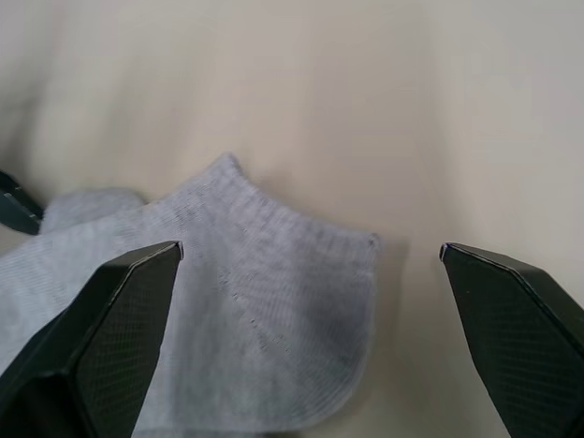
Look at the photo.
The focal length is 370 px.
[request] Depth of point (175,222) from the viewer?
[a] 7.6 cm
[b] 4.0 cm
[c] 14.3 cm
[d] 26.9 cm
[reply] [c]
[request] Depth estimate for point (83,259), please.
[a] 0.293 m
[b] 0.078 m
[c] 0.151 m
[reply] [c]
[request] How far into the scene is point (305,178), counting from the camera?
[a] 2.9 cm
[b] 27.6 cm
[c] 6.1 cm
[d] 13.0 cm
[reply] [d]
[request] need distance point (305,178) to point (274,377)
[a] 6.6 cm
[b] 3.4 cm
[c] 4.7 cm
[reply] [a]
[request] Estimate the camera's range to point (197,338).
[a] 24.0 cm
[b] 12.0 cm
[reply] [b]
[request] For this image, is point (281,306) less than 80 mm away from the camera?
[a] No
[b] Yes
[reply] [a]
